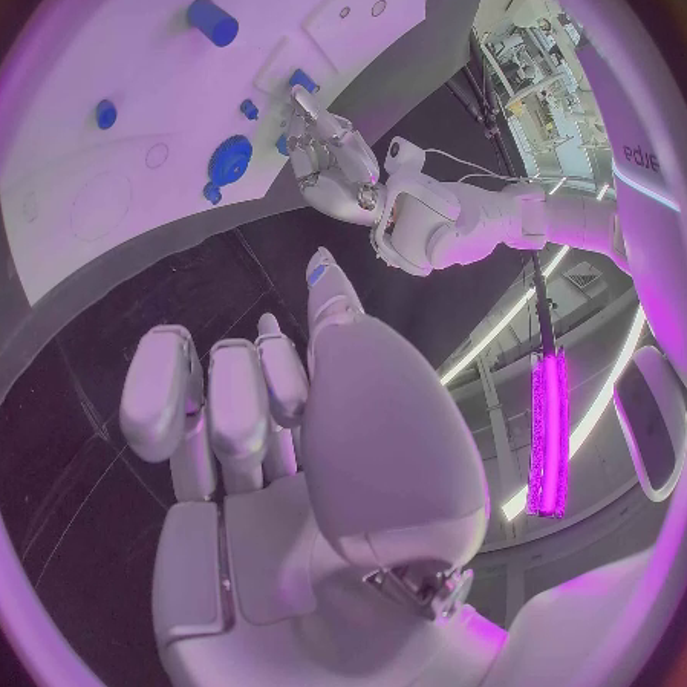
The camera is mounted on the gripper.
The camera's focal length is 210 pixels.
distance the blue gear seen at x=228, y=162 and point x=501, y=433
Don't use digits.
One hundred seven inches.
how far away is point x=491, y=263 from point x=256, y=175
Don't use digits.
Fifty-five inches.
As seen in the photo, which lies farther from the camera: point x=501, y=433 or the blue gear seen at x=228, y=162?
Point x=501, y=433.
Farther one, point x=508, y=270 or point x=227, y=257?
Point x=508, y=270.
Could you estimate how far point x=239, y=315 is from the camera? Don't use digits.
Thirty-three inches.
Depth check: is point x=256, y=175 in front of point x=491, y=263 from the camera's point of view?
Yes.
